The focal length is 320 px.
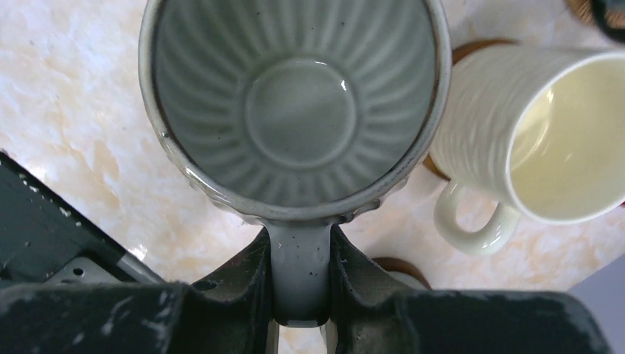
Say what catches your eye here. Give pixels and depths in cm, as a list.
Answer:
- cream cup [531, 133]: 23.8 cm
- ribbed grey cup [295, 110]: 14.8 cm

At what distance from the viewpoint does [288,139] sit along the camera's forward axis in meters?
0.15

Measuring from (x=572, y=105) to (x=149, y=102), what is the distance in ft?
0.82

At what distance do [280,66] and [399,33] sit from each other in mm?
53

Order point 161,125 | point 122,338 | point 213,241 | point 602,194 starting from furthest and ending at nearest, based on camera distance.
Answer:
point 213,241, point 602,194, point 161,125, point 122,338

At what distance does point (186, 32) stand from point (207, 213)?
0.515 ft

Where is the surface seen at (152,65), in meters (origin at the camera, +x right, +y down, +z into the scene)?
(-0.052, -0.037, 0.103)

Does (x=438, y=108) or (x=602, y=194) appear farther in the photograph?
(x=602, y=194)

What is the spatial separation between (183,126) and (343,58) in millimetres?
73

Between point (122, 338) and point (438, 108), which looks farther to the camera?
point (438, 108)

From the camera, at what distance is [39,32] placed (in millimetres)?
186

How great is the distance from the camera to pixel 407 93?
0.401 feet

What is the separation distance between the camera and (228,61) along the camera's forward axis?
0.13 metres

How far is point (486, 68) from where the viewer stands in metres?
0.19

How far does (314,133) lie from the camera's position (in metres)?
0.15

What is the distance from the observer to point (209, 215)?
0.802 feet

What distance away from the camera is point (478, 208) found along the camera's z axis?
279 millimetres

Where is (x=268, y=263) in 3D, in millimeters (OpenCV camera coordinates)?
(-12, 24, 90)
